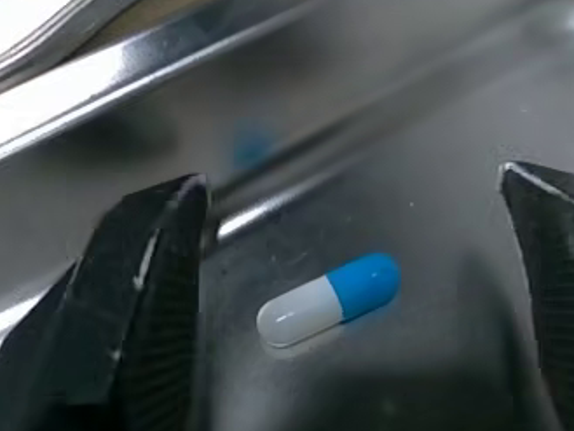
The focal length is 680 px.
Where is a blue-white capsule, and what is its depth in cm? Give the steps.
Position in the image: (362, 285)
Endpoints: (261, 332), (398, 269)
Size in pixels = √((398 − 261)² + (332 − 269)²) = 151 px
Actual size ≈ 2.5 cm
Distance from the camera = focal length × actual size / size in pixels = 680 × 2.5 / 151 = 11.3 cm
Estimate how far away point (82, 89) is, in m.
0.11
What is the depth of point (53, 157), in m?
0.10
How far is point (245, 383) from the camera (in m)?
0.10
